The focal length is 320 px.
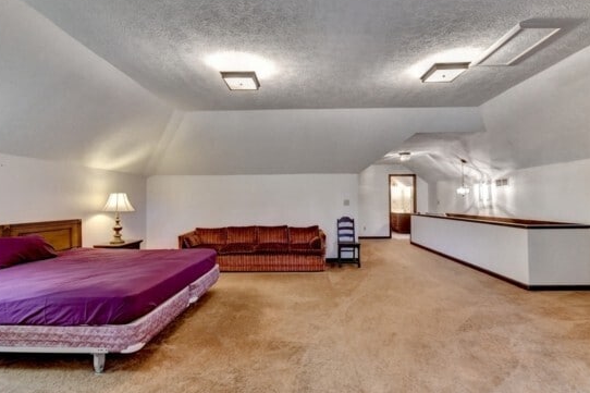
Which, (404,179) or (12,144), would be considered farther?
(404,179)

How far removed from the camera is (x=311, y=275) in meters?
5.35

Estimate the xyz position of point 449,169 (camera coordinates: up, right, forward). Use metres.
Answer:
(0.70, 3.96, 8.12)

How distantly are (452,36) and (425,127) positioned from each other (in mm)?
2711

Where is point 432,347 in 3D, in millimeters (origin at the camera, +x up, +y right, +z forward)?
(-1308, 1192, 2725)

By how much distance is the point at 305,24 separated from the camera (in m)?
2.61

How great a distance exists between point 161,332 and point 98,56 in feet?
9.29

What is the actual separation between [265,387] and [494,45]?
11.2ft

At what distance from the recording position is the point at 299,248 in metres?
5.69

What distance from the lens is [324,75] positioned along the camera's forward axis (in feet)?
12.2

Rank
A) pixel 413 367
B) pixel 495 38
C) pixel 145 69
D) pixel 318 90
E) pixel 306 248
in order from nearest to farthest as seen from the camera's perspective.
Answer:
pixel 413 367
pixel 495 38
pixel 145 69
pixel 318 90
pixel 306 248

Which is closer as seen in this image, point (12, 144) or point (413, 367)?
point (413, 367)

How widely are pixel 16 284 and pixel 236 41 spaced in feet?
9.08

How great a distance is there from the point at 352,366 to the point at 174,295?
175 cm

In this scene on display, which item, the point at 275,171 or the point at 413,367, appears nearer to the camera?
the point at 413,367

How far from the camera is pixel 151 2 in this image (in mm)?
2324

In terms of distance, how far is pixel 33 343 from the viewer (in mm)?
2365

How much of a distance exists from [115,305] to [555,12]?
13.3 ft

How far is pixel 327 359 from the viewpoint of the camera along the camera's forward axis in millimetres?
2547

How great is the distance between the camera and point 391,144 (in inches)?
231

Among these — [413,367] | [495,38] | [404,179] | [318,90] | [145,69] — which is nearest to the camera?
[413,367]

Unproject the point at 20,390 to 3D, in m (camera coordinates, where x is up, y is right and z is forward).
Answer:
(-1.33, -1.89, 2.18)

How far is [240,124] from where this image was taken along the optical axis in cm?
534
